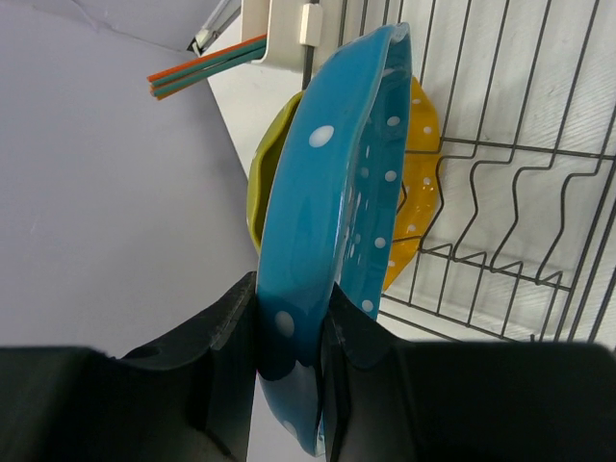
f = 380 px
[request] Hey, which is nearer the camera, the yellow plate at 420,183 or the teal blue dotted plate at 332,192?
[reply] It's the teal blue dotted plate.
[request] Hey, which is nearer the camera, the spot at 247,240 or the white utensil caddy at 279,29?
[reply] It's the white utensil caddy at 279,29.
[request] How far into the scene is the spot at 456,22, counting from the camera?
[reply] The depth is 0.333 m.
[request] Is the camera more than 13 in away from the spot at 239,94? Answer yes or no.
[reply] Yes
